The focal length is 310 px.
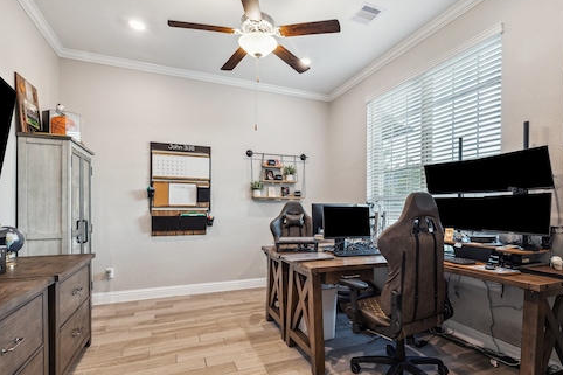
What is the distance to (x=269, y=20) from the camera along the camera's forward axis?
263 cm

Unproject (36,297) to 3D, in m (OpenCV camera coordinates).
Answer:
(-1.28, 0.58, 1.69)

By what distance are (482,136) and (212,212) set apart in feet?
11.4

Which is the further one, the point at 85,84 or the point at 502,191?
the point at 85,84

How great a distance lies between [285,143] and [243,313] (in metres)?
2.68

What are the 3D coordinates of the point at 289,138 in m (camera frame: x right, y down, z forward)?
(0.15, -0.78, 5.01)

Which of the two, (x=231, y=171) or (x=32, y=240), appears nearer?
(x=32, y=240)

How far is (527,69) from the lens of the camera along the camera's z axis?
229 cm

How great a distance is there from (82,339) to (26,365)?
1032mm

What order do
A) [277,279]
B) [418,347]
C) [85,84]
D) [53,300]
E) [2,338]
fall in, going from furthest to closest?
[85,84], [277,279], [418,347], [53,300], [2,338]

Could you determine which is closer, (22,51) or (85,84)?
(22,51)

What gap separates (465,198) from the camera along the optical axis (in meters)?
2.46

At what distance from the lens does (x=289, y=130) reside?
5.01 m

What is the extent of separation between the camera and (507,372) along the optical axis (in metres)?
2.02

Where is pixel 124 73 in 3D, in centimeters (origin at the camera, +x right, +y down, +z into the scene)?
(-202, -148, 427)

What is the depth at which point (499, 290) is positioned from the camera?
2.33 meters

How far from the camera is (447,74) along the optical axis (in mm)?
3047

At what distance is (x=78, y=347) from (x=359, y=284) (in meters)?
2.15

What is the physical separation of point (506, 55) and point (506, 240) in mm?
1532

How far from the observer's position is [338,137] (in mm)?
5009

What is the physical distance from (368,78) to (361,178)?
139 cm

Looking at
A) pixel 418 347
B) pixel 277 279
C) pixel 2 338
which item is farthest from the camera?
pixel 277 279

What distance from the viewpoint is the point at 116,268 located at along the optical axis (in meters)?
4.08
